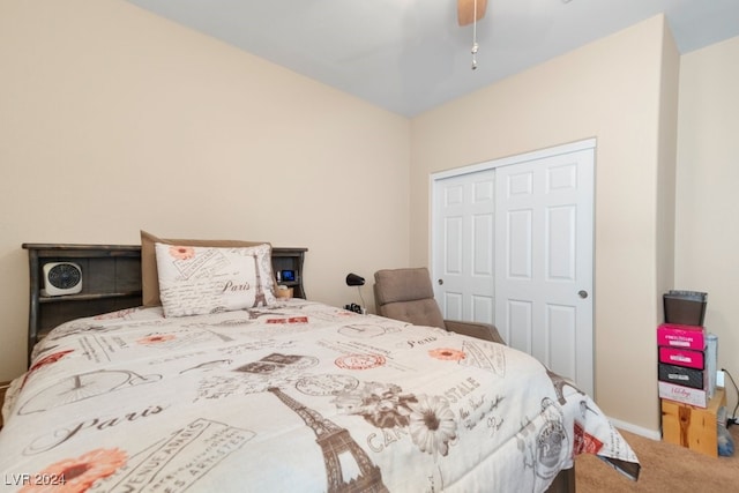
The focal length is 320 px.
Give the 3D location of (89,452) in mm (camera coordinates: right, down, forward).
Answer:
(-425, 312, 486)

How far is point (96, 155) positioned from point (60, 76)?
1.38 ft

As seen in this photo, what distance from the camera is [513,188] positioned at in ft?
8.89

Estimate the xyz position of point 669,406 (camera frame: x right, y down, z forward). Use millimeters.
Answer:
(1810, 970, 1938)

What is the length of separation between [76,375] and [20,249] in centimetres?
134

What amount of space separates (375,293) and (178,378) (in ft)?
5.99

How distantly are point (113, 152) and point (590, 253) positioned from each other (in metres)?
3.16

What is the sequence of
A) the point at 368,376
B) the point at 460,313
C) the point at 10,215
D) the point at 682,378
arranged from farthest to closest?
the point at 460,313 > the point at 682,378 > the point at 10,215 > the point at 368,376

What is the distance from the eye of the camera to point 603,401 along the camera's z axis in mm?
2211

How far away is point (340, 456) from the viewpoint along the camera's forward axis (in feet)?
1.77

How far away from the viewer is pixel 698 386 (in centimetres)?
184

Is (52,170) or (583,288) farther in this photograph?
(583,288)

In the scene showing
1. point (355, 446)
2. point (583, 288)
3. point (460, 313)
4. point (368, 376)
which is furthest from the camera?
point (460, 313)

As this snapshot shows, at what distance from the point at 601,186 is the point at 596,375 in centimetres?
132

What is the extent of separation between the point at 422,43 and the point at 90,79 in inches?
81.2

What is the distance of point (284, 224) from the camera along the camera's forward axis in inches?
101

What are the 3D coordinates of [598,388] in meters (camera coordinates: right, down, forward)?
(1.60, 0.99, 2.23)

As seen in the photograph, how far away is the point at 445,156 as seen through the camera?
10.6 ft

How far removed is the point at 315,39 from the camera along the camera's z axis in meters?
2.27

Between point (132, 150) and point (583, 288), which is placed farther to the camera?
point (583, 288)

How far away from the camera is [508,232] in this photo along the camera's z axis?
9.00 ft

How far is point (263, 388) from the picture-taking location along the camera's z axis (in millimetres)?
731

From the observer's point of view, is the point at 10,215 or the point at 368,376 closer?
the point at 368,376
